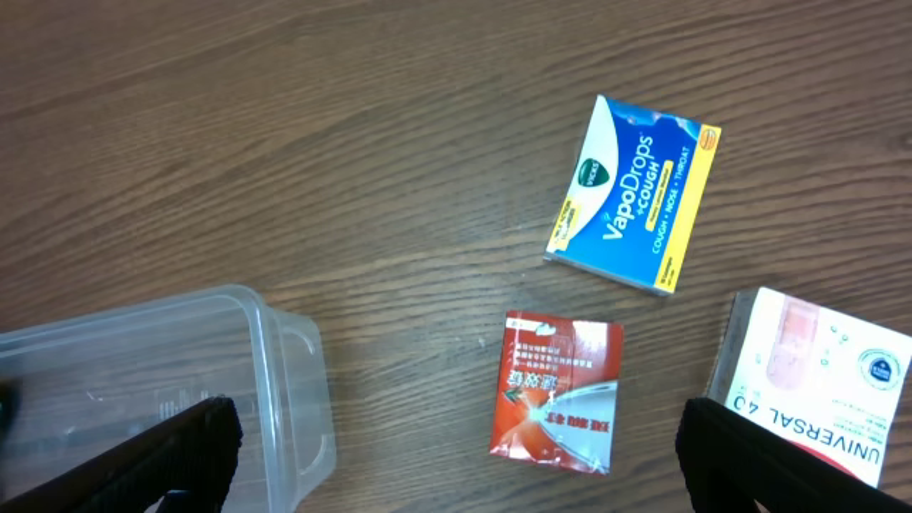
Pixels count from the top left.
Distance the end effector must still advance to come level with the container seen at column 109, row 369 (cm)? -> 20.6
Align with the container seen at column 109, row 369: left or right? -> left
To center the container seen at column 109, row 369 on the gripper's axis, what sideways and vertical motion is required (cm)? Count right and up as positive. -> -26.2, -15.3
